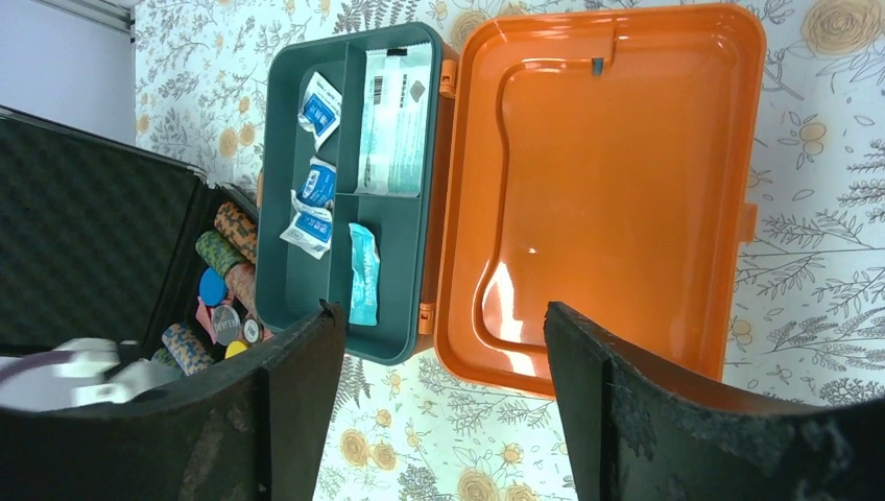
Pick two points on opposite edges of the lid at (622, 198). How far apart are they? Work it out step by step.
True size: about 16.1 cm
Endpoints: (448, 183), (754, 210)
Apparent size = sqrt((754 - 448)^2 + (210 - 183)^2) = 307 px
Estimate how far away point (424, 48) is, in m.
0.29
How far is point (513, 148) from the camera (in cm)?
28.1
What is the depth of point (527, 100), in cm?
27.6
